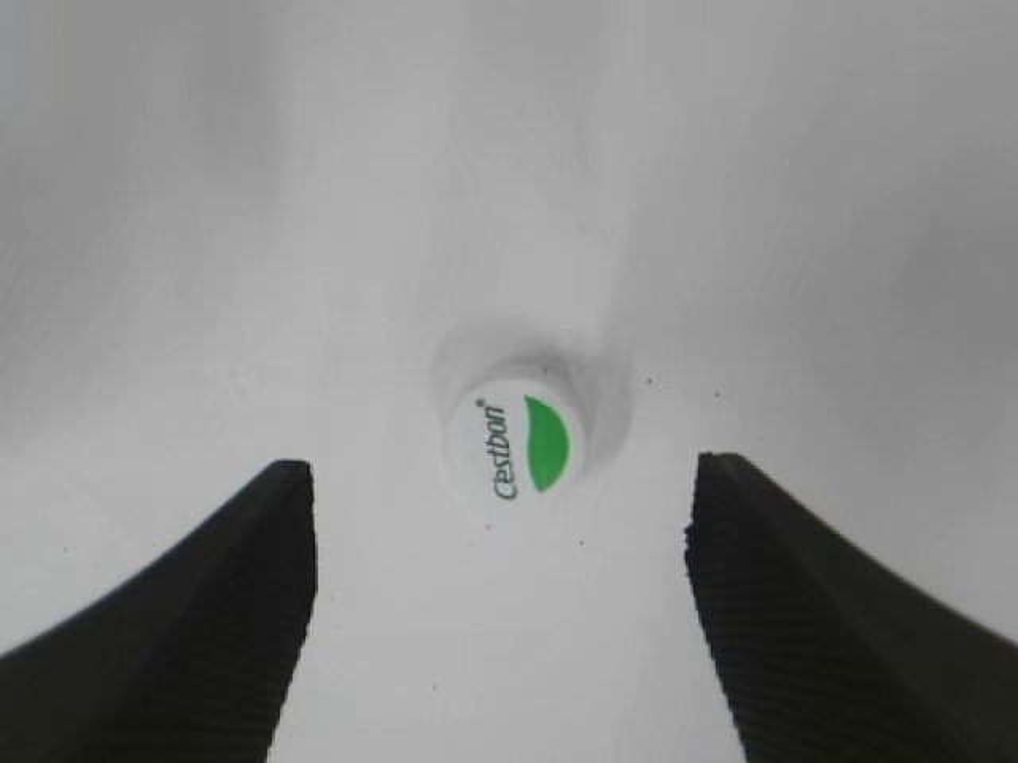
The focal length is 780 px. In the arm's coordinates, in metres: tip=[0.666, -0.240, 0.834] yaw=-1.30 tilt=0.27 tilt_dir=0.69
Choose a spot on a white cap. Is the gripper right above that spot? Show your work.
White cap: pixel (514, 433)
Going straight down, the gripper lands at: (525, 430)
Gap right in the picture ~ -0.002 m
Gap up in the picture ~ 0.000 m
Picture right, in the arm's axes = (cos(yaw), sin(yaw)) = (cos(-1.30), sin(-1.30)) = (0.267, -0.964)
Picture up, in the arm's axes = (-sin(yaw), cos(yaw)) = (0.964, 0.267)
Move = gap right * picture right + gap up * picture up = -0.002 * (0.267, -0.964) + 0.000 * (0.964, 0.267) = (-0.001, 0.002) m
Goal = tip + move = (0.666, -0.240) + (-0.001, 0.002) = (0.665, -0.238) m
Length of the move = sqrt((-0.001)**2 + 0.002**2) = 0.002 m
Lined up (within 0.02 m)? 0.002 < 0.02, so yes
